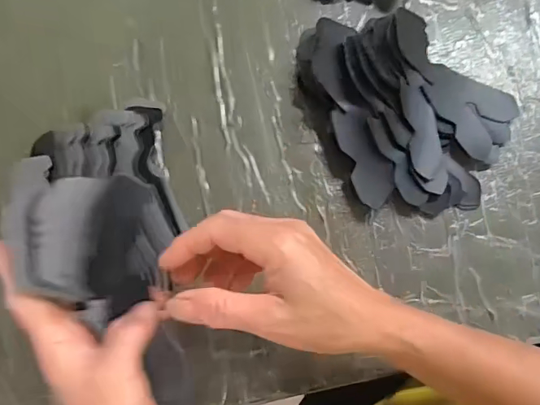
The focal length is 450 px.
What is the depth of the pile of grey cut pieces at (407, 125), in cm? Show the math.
Edges: (304, 103), (517, 103)
Actual span ≈ 18.0 cm
Span in pixels = 517 − 304 = 213 px
Depth = focal length × actual span ÷ span in pixels = 450 × 18.0 ÷ 213 = 38.0 cm
